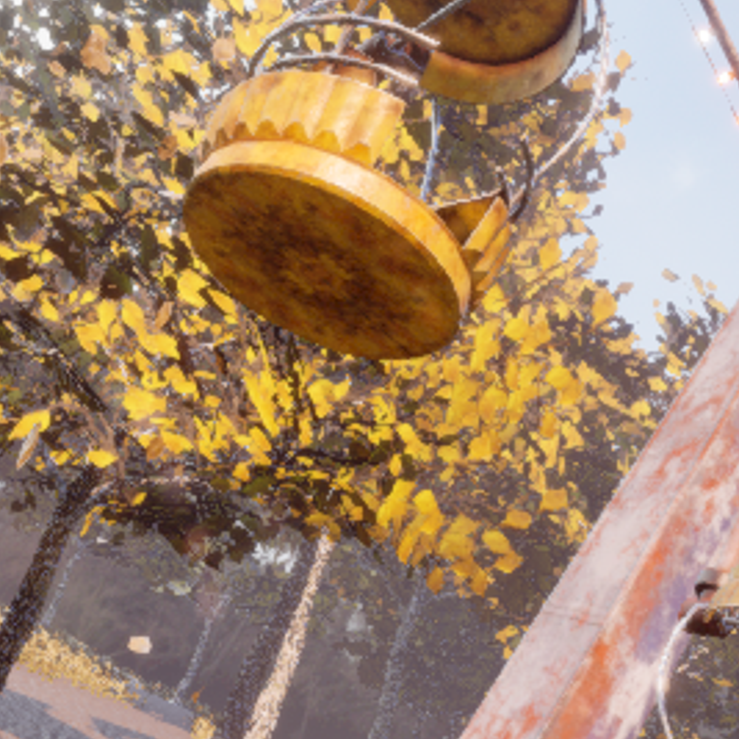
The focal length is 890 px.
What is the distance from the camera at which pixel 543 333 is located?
15.1 metres

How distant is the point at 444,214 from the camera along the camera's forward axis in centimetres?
470

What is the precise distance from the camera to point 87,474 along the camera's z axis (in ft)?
53.5

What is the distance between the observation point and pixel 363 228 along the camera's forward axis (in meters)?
4.11

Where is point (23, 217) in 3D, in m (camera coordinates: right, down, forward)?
(-3.71, -1.64, 9.36)

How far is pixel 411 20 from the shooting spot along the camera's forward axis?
6.18 m

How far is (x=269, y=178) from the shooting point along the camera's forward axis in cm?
407

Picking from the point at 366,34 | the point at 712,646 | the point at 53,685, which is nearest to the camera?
the point at 366,34

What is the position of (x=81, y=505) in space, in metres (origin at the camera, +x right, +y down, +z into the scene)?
(-5.35, 2.49, 16.29)

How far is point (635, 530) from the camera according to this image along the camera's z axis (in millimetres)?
11217

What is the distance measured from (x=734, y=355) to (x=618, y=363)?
2829 cm

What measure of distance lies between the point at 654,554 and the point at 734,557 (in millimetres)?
2646

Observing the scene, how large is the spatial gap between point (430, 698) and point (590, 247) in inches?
1370

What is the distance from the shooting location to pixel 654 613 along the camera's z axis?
10.5 meters

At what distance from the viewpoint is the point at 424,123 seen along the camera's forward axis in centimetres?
1721

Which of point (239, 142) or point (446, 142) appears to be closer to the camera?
point (239, 142)

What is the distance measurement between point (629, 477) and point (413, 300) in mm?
8483

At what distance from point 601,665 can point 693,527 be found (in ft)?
7.18

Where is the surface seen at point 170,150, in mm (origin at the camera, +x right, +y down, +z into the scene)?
(-2866, -3153, 12584)

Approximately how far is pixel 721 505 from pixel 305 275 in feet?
27.6

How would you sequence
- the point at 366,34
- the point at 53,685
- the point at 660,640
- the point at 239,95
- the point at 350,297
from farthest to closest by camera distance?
the point at 53,685
the point at 366,34
the point at 660,640
the point at 350,297
the point at 239,95

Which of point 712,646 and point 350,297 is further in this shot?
point 712,646

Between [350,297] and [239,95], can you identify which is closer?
[239,95]
